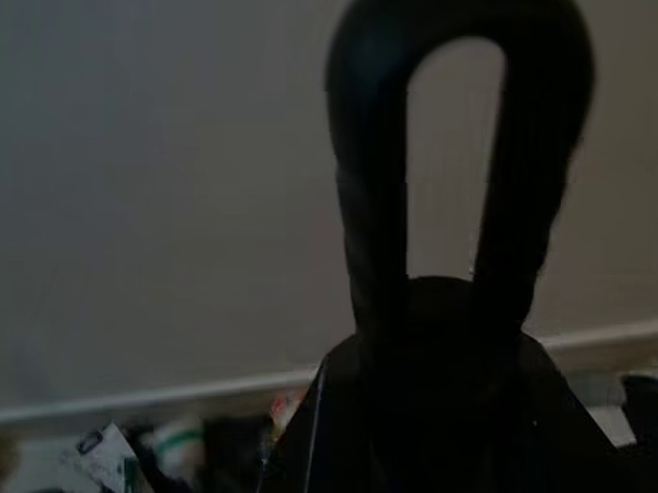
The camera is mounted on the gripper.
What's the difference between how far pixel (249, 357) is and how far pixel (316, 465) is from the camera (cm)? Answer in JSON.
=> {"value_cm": 83.0}
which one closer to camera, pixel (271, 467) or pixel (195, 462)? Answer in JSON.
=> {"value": "pixel (271, 467)"}
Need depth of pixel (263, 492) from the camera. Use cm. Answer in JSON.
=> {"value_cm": 6.9}
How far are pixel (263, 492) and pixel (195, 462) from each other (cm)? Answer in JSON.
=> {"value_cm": 93.3}
